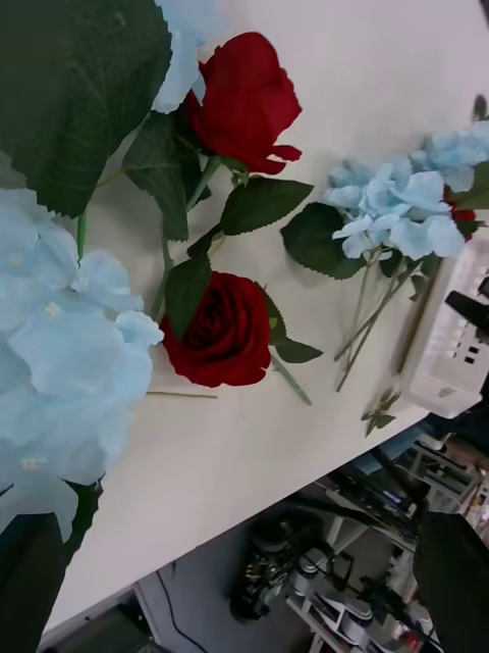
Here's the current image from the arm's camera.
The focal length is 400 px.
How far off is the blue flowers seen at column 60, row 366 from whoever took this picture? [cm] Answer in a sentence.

The distance between the lens and the blue flowers seen at column 60, row 366 is 14.8 centimetres.

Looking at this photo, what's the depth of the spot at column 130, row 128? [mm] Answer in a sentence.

The camera sees the spot at column 130, row 128 at a depth of 180 millimetres.

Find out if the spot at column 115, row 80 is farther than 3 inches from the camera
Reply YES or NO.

YES

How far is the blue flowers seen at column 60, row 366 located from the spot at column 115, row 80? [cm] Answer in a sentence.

A straight line from the blue flowers seen at column 60, row 366 to the spot at column 115, row 80 would be 10.9 centimetres long.

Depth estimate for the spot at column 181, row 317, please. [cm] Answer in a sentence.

The depth of the spot at column 181, row 317 is 24.9 centimetres.

